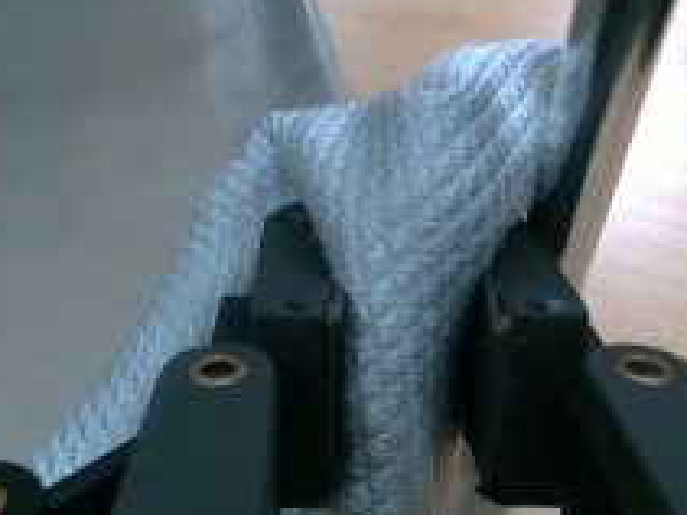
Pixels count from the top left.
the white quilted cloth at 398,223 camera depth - 3 inches.
